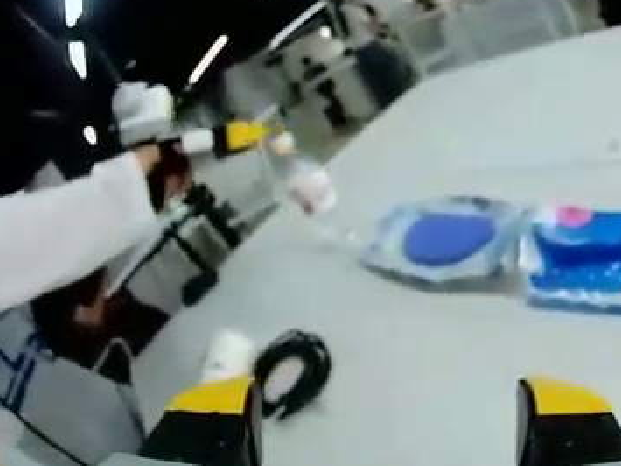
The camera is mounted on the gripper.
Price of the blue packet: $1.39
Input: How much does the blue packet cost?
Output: The blue packet costs $1.39.
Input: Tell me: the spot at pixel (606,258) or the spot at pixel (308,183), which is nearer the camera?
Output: The spot at pixel (606,258).
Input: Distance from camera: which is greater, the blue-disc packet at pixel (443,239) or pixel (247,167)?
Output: Pixel (247,167).
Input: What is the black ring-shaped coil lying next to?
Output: A small white object
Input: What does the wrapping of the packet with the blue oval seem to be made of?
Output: Shiny plastic
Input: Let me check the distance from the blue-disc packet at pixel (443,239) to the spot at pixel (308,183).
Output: 20.2 centimeters.
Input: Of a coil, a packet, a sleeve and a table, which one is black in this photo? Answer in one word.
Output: Coil
